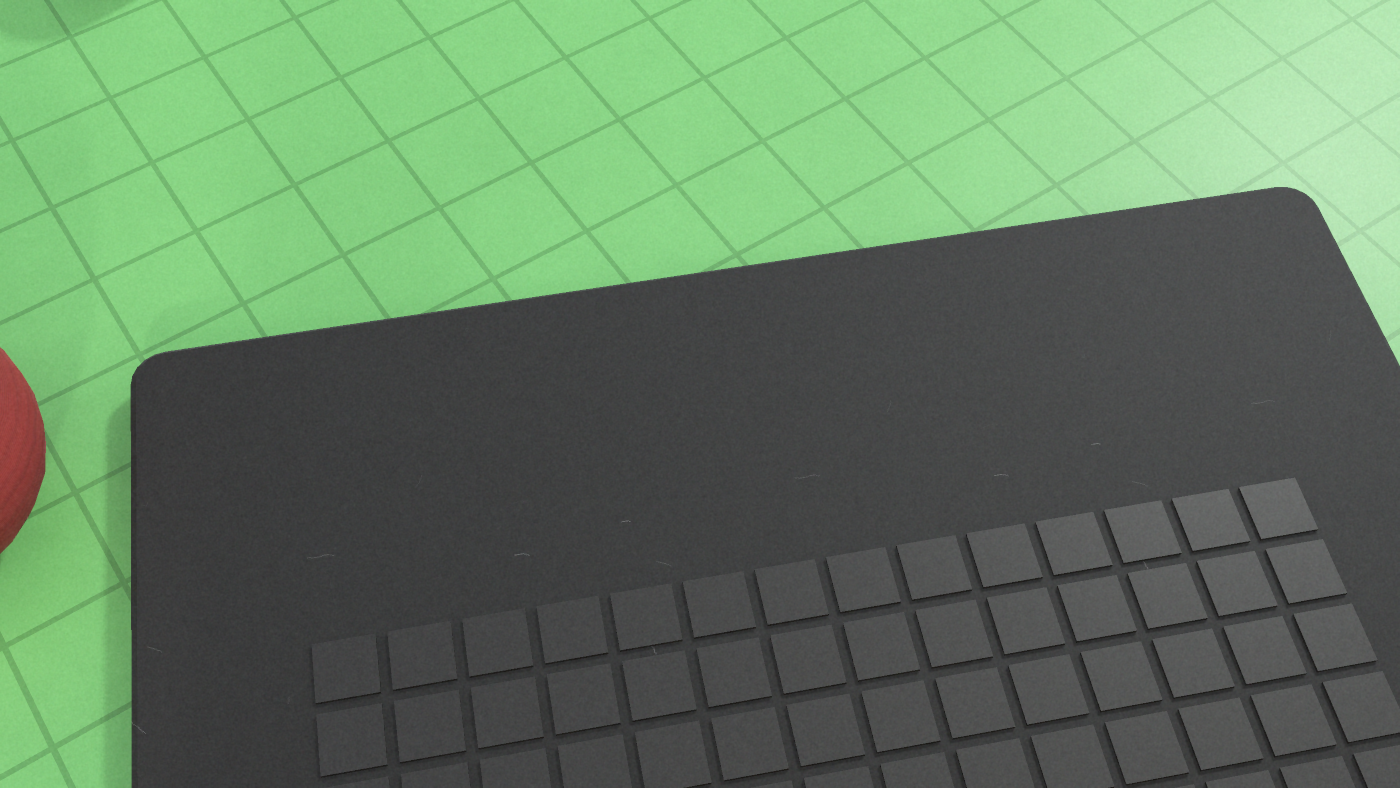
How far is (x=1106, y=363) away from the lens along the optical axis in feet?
1.504

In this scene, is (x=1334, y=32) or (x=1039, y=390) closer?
(x=1039, y=390)

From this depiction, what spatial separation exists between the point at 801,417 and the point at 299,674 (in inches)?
5.87

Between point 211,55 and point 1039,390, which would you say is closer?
point 1039,390

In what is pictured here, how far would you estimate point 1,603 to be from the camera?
428mm

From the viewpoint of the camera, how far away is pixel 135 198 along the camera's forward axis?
19.82 inches

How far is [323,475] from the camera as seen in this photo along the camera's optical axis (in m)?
0.436

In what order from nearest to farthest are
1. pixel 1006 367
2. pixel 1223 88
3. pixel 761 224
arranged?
pixel 1006 367, pixel 761 224, pixel 1223 88

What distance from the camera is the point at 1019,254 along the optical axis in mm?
480

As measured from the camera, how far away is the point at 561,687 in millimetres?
403

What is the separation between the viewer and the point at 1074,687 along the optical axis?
1.325 feet

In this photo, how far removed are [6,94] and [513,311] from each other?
0.643ft

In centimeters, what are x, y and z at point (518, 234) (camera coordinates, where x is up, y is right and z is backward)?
(4.9, -5.6, -49.7)

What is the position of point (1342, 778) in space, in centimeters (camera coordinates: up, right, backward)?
(-9.3, 15.5, -39.2)

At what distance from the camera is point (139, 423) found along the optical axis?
44.5 centimetres

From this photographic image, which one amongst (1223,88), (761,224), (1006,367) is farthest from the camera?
(1223,88)

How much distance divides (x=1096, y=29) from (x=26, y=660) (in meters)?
0.385

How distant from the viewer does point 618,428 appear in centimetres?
44.5

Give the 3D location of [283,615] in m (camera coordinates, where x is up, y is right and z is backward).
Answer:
(-0.056, -0.106, -0.414)

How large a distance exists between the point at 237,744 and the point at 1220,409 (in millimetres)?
275

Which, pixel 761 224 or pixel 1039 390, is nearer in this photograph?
pixel 1039 390

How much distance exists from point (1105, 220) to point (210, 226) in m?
0.272

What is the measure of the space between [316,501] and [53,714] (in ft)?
0.275
